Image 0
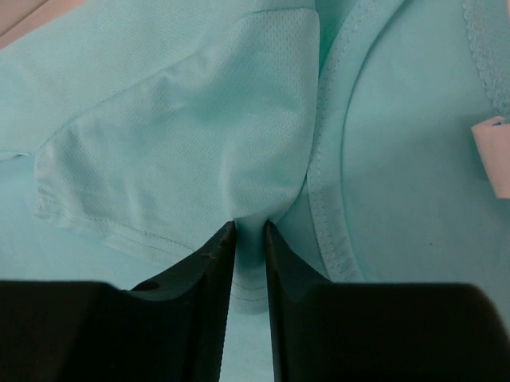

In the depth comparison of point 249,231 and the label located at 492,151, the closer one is the label located at 492,151.
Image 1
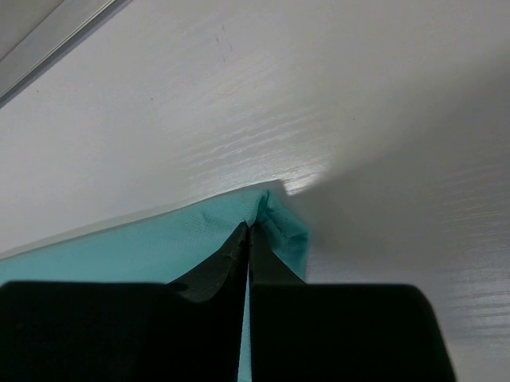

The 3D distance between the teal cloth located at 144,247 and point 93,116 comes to 8.5 cm.
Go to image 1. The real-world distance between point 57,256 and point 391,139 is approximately 24.0 cm.
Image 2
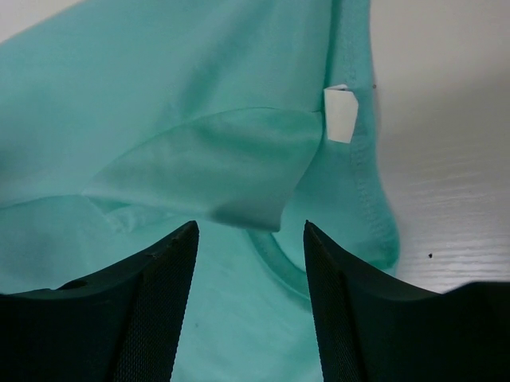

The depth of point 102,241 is 25.6 cm.
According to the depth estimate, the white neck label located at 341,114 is 15.8 cm from the camera.
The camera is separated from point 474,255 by 16.4 cm.
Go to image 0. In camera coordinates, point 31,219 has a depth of 21.7 cm.
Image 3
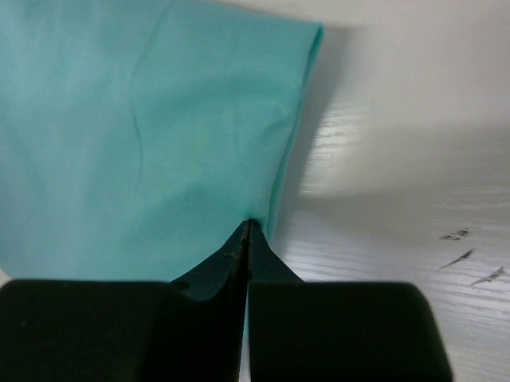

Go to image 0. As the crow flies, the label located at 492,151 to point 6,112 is 28.2 cm.
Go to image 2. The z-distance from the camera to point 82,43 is 21.1 cm.
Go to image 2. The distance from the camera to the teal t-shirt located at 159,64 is 19.4 cm.
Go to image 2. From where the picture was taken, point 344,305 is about 7.6 cm away.
